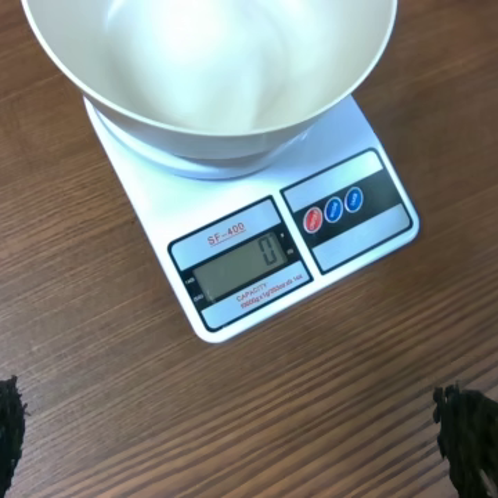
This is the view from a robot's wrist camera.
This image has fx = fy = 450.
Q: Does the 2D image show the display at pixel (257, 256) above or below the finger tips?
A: above
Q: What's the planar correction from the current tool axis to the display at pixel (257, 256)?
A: right by 1.0 cm and down by 4.4 cm
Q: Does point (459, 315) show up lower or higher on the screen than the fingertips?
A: higher
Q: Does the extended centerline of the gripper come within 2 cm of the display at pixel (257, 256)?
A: no
